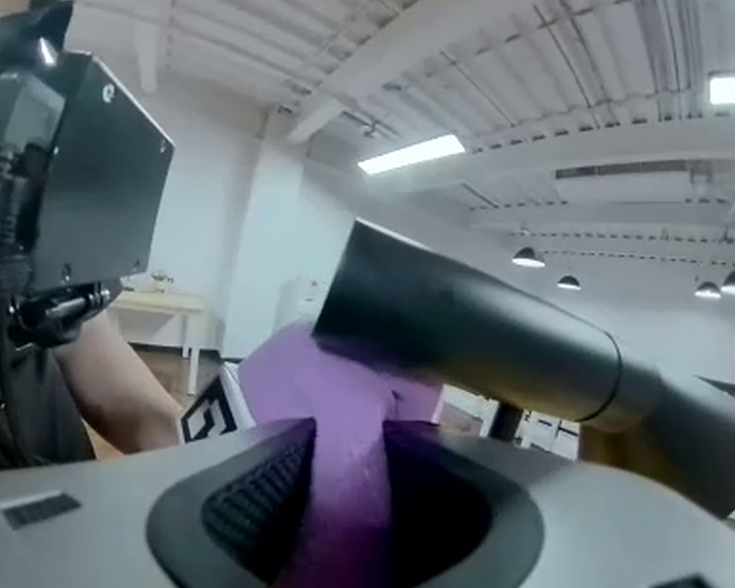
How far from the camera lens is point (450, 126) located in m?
2.646

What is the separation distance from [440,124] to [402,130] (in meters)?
0.454

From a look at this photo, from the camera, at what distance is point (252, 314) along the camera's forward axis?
3.035 m

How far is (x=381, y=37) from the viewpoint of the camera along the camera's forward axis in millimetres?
1529

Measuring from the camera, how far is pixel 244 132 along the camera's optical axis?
8.924 feet

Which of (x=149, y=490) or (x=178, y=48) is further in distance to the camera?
(x=178, y=48)

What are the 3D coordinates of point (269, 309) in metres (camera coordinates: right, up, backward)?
(-1.117, -0.181, -3.153)

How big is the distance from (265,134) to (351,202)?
141.7 cm

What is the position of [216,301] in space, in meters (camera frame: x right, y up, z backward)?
(-1.665, -0.098, -2.913)

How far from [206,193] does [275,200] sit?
0.750 meters

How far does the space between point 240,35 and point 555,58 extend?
239.2 cm

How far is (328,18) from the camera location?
4.885 ft

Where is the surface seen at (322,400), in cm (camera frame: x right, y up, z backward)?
(-1.6, -3.9, -10.1)

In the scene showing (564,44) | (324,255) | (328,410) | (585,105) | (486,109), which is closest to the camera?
(328,410)

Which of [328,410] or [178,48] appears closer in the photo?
[328,410]

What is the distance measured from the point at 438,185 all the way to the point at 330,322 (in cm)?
384.0

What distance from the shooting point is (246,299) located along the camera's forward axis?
297.7 cm

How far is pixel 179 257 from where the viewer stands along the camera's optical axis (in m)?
2.622

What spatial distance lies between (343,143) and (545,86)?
2464 mm

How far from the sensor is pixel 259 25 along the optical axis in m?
1.565

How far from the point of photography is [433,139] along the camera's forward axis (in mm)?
2023

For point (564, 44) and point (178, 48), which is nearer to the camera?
point (564, 44)

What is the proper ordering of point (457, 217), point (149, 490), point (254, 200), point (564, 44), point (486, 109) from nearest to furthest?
point (149, 490)
point (564, 44)
point (486, 109)
point (254, 200)
point (457, 217)
